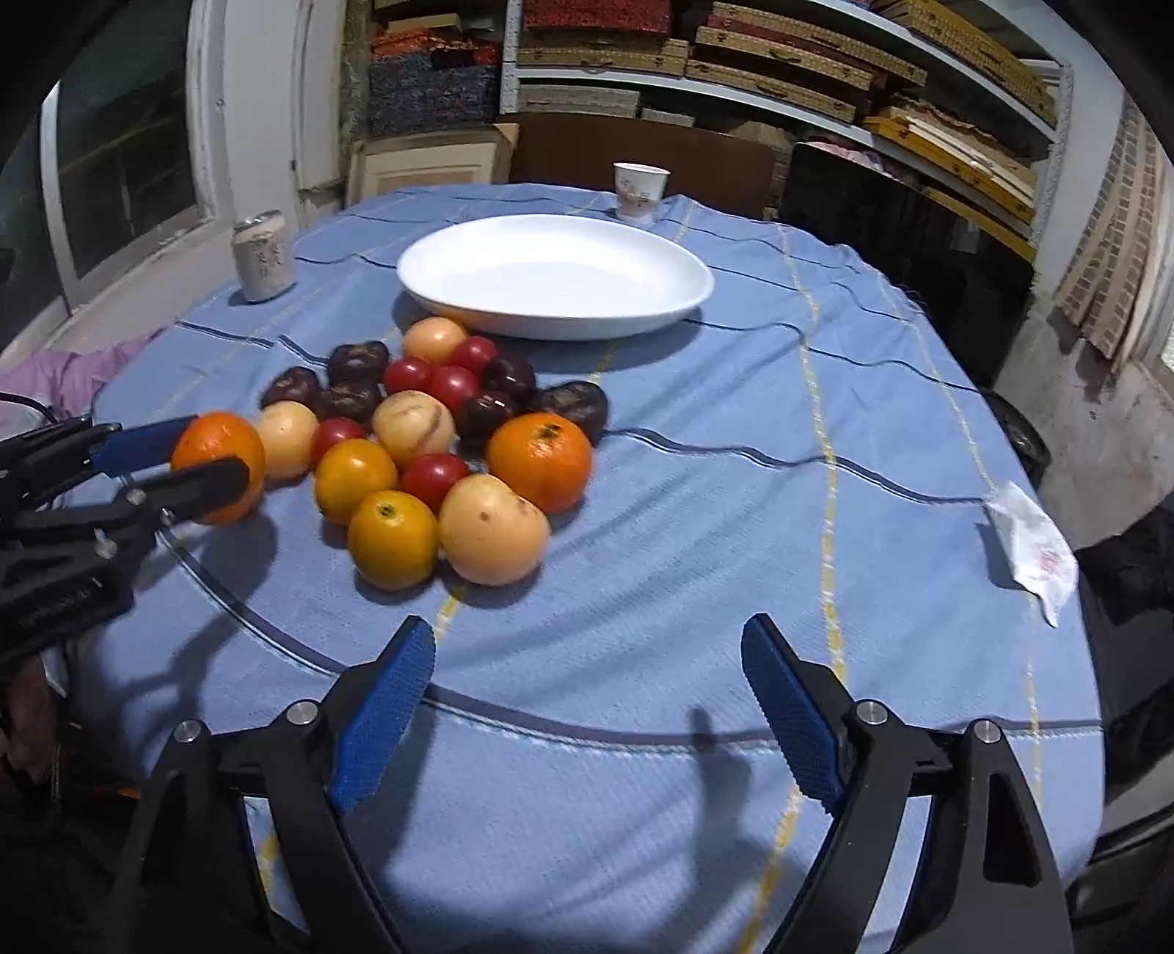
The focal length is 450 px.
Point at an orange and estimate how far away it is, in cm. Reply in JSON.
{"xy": [540, 455], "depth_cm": 17.8}
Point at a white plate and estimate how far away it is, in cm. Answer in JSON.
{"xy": [523, 276], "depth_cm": 35.9}
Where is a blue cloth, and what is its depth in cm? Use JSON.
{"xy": [560, 800], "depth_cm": 11.6}
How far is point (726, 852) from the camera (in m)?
0.104
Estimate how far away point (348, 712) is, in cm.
7.0
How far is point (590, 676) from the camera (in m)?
0.148
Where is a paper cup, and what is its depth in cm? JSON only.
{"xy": [637, 183], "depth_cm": 49.7}
